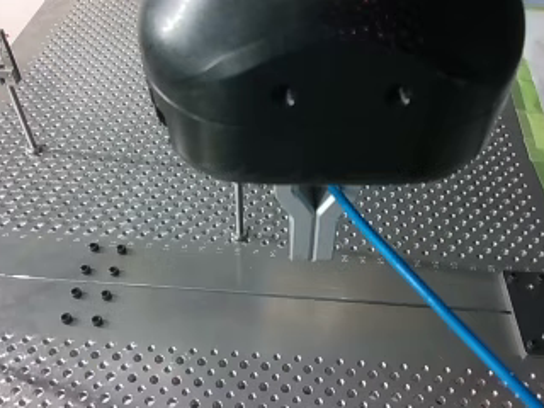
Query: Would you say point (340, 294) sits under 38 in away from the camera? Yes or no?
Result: yes
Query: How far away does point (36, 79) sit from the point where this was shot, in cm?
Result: about 79.1 cm
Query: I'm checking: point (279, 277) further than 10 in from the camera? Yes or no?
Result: yes
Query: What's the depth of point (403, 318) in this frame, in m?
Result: about 0.523 m
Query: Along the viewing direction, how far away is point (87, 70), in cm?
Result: about 81.2 cm
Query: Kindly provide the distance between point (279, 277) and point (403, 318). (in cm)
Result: about 13.5 cm
